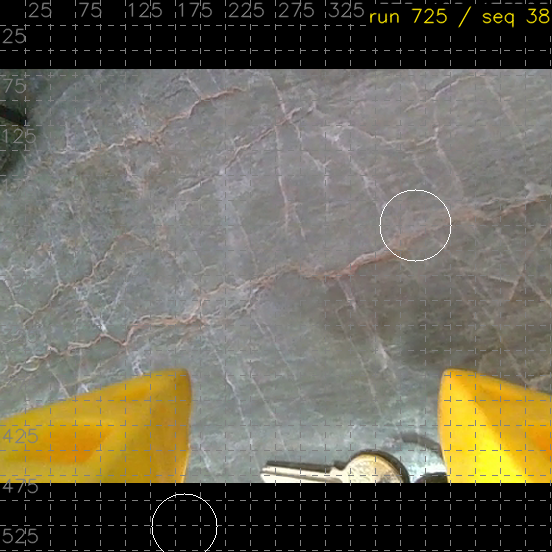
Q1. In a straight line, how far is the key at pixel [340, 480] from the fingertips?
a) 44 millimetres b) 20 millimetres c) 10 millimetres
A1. a)

